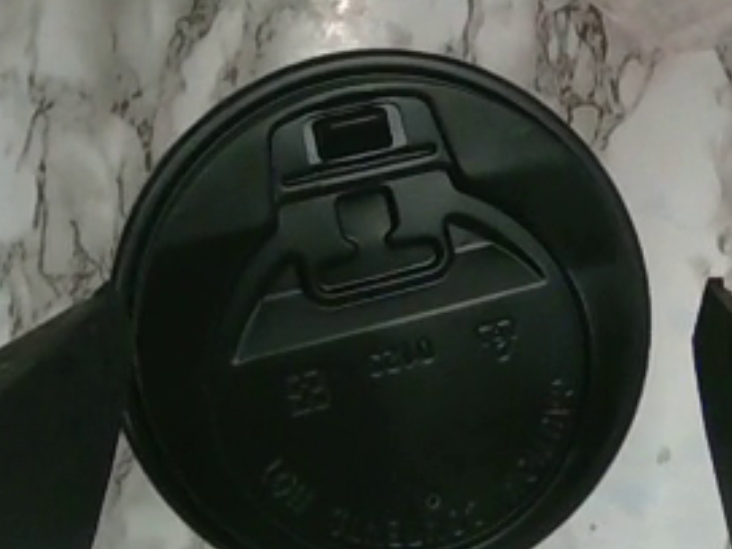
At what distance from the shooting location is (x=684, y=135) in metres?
0.289

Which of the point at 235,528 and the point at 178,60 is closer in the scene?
the point at 235,528

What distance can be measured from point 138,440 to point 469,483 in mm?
52

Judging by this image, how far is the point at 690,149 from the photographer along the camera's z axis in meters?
0.290

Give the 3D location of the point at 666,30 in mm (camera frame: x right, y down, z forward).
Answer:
(77, -62, 262)

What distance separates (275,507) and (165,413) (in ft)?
0.073

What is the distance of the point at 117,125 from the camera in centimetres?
27.5

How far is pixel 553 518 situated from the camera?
175 mm

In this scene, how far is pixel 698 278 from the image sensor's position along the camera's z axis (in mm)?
293

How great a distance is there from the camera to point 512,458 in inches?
6.67

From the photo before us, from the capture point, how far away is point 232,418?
0.165 meters

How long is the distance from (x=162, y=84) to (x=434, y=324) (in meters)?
0.138

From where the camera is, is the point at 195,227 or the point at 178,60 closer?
the point at 195,227

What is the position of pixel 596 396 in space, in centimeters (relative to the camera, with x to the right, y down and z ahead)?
(3.7, 2.0, 17.0)

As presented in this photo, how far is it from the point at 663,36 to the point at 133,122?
140mm

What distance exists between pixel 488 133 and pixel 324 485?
0.060 m

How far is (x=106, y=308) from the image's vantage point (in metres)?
0.152

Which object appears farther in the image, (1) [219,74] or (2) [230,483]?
(1) [219,74]

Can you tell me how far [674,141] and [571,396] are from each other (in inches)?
5.64

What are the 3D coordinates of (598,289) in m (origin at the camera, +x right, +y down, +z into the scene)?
(0.037, 0.002, 0.167)

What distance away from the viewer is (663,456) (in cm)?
29.5
